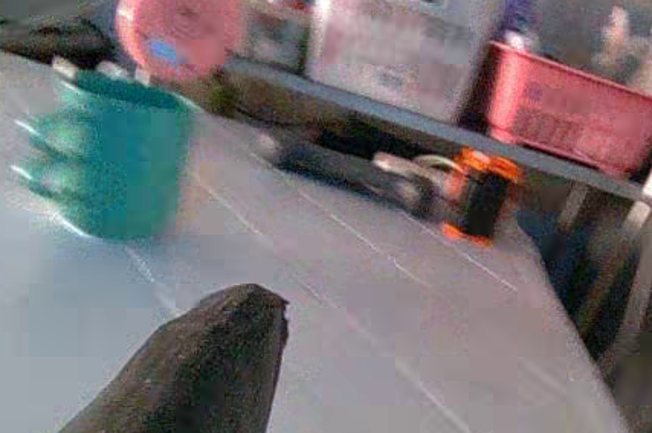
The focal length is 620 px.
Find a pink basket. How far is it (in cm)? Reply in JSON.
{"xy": [573, 110], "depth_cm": 86.8}
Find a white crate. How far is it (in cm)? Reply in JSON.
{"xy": [397, 17], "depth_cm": 81.8}
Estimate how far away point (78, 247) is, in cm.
38.8
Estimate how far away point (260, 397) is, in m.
0.090
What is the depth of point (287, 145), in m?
0.682
